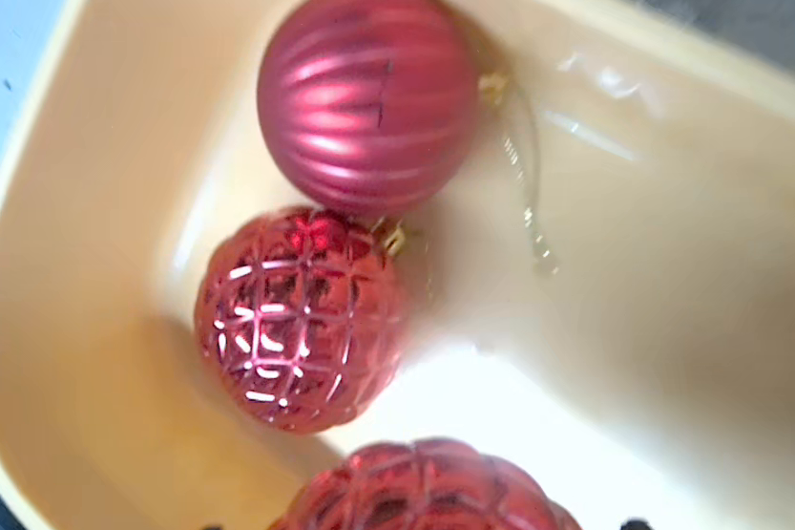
need width of the faceted red ornament at pixel (300, 311)
Report lengths in mm. Tell me briefly. 49mm or so.
Distance of the shiny ribbed red bauble at pixel (370, 65) relative to the faceted red ornament at pixel (300, 311) in mm? Answer in a sentence. It comes to 56mm.
Tell me the distance from the viewpoint to the faceted red ornament at pixel (300, 311). Report lengths in mm. Answer in a sentence. The camera is 150mm from the faceted red ornament at pixel (300, 311).
